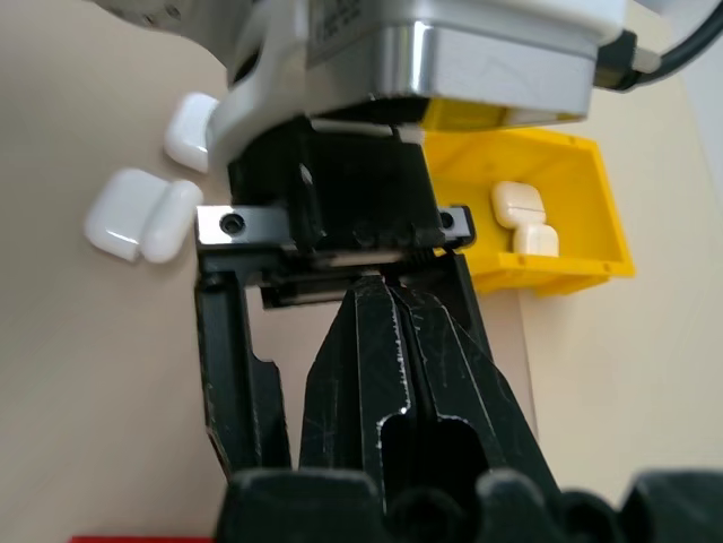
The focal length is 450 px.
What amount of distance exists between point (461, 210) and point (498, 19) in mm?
68

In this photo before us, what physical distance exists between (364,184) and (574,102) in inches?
2.01

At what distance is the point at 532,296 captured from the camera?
38.2cm

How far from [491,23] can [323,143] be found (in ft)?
0.171

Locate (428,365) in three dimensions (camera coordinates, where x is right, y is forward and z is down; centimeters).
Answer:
(1.1, 6.5, 1.4)

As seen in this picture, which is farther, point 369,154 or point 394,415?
point 369,154

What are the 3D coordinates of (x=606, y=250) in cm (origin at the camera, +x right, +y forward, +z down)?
(20.1, 35.5, -1.6)

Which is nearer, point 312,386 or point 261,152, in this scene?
point 312,386

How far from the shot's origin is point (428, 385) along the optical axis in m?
0.063

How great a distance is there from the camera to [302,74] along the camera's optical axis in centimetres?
9.4

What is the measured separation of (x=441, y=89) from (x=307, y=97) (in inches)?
1.53

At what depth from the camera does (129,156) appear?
0.904 ft

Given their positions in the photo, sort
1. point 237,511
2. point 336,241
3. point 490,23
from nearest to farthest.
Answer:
1. point 237,511
2. point 490,23
3. point 336,241

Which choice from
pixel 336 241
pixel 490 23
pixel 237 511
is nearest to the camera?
pixel 237 511

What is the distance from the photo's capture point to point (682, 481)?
46 millimetres

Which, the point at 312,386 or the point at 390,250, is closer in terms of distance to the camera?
the point at 312,386

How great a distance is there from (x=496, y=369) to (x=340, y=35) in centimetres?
6.1

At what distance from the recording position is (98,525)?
0.695 ft

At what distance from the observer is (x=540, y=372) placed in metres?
0.359

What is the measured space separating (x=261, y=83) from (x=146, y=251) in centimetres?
17.3

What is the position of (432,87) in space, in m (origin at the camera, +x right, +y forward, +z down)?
(0.012, 0.067, -0.028)

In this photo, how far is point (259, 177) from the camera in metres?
0.121

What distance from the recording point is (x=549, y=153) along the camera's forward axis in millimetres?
353
